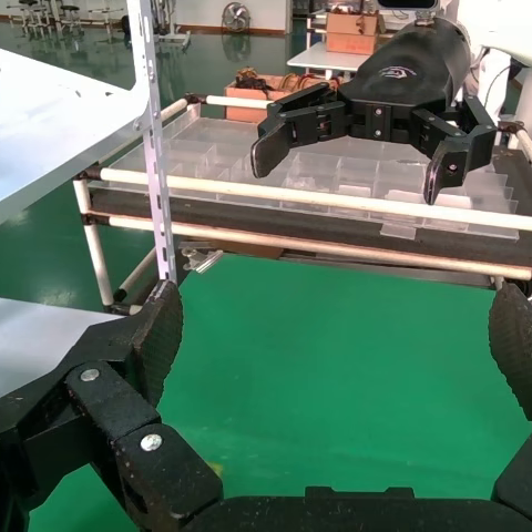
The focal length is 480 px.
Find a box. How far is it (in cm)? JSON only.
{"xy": [355, 30], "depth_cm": 420.5}
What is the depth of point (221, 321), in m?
0.721
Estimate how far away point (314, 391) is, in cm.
62.0
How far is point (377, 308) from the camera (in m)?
0.772
